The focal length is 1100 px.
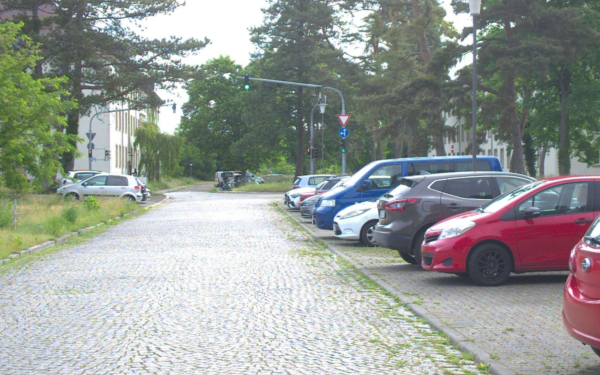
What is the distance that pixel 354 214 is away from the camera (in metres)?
24.3

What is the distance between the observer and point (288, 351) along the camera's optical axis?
9490 millimetres

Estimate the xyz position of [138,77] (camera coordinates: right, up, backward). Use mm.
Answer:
(-9649, 6565, -65841)

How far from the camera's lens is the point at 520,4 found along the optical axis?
50.0 m

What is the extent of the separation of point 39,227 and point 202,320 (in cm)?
1541

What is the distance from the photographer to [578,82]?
205 ft

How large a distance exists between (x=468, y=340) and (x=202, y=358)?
9.19 feet

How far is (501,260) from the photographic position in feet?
49.3

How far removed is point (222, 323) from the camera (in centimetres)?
1107

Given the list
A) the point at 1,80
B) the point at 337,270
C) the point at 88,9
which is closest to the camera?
the point at 337,270

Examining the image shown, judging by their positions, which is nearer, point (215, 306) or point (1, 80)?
point (215, 306)

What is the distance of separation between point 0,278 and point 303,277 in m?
4.62

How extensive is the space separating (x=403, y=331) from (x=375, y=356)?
188 cm

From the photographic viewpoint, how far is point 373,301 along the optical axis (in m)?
13.8

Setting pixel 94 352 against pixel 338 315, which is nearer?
pixel 94 352

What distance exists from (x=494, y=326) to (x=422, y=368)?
105 inches

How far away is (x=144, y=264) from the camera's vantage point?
718 inches

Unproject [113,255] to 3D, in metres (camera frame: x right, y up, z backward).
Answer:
(-3.49, -1.26, -20.65)

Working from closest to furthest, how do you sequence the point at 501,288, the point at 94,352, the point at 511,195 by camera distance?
the point at 94,352 < the point at 501,288 < the point at 511,195

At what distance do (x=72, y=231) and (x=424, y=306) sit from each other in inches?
615

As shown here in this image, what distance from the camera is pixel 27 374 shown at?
327 inches

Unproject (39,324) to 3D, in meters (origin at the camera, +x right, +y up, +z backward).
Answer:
(-2.65, -1.38, -11.23)

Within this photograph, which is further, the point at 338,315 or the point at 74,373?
the point at 338,315
